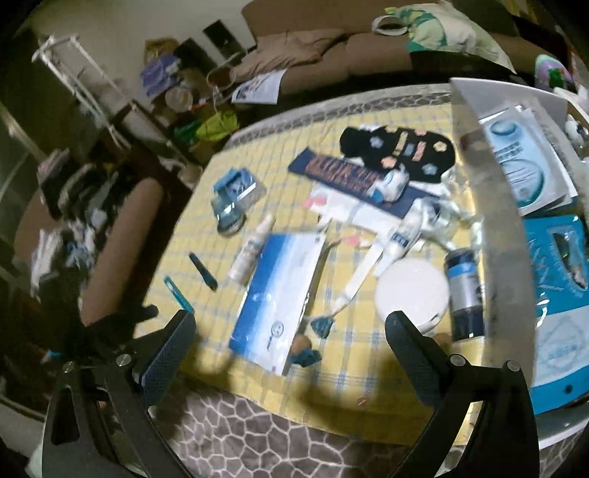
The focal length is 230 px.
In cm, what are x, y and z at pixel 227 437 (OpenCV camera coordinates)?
(-8.6, 25.8, 20.7)

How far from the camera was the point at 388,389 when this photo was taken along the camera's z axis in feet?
0.58

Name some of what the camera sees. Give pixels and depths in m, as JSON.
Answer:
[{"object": "flat blue-and-white packet", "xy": [277, 294], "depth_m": 0.266}, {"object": "dark blue strip", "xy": [341, 170], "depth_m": 0.336}, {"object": "black flowered sock", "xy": [400, 152], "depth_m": 0.300}, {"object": "round white jar", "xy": [412, 294], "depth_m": 0.197}, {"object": "dark can", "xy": [464, 290], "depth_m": 0.167}, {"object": "white box", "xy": [483, 181], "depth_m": 0.179}]

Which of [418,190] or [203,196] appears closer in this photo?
[418,190]

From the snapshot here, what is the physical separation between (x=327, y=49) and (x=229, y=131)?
738 mm

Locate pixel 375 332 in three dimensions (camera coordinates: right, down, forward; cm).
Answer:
(8.3, 9.6, 21.4)

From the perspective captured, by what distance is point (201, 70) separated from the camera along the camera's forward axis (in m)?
1.33

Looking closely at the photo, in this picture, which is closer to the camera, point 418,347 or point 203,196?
point 418,347

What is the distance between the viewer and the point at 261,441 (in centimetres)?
19.2

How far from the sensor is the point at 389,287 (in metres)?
0.21

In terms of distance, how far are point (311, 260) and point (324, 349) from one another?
0.337 feet

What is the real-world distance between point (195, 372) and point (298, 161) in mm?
387

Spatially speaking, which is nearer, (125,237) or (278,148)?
(278,148)

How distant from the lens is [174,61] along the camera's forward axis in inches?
45.08

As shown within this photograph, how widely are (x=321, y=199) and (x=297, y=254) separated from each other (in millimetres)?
102

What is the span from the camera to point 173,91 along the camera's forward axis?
1.22 metres

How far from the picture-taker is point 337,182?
1.084 feet

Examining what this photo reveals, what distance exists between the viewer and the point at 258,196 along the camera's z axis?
1.326 ft
